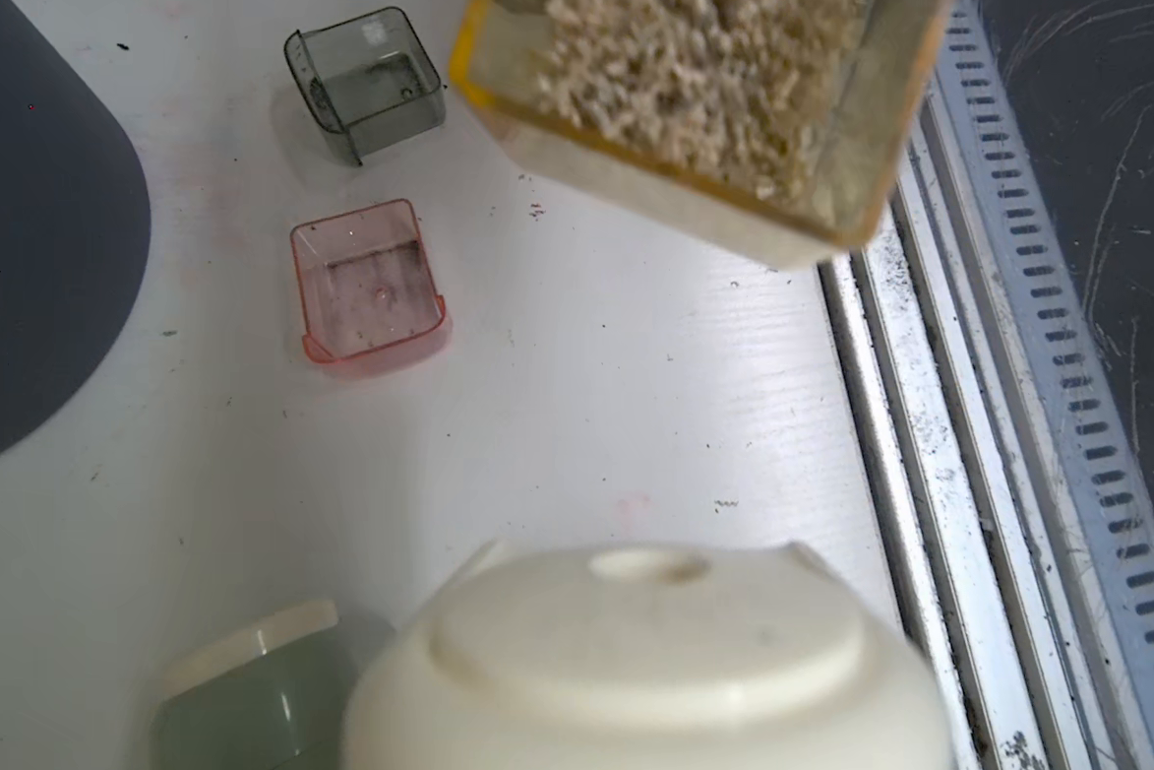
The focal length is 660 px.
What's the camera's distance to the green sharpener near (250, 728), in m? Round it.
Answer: 0.18
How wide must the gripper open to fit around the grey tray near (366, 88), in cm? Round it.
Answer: 6
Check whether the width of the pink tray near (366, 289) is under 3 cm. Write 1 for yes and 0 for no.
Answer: 0
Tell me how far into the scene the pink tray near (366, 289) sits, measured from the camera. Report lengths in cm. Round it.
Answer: 29
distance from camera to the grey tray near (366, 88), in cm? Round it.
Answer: 32
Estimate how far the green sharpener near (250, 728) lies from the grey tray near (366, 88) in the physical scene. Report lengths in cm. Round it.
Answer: 25
